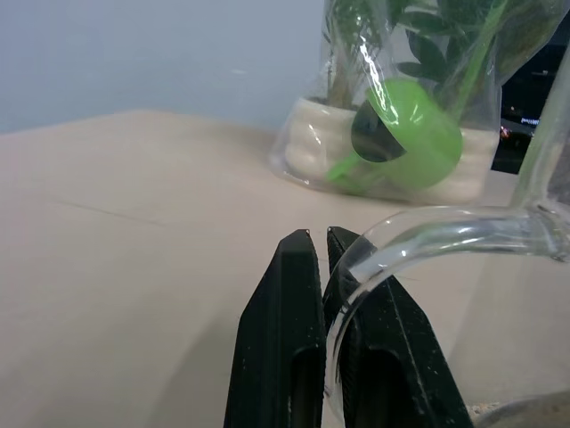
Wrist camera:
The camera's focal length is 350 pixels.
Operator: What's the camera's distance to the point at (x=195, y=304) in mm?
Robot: 152 mm
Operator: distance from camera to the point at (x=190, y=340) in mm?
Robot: 134 mm
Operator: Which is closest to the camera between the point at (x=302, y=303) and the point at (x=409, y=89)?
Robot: The point at (x=302, y=303)
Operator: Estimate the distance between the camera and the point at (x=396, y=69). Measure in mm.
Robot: 261 mm
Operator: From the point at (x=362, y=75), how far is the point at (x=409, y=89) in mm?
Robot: 41 mm
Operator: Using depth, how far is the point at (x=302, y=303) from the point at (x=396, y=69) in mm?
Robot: 246 mm
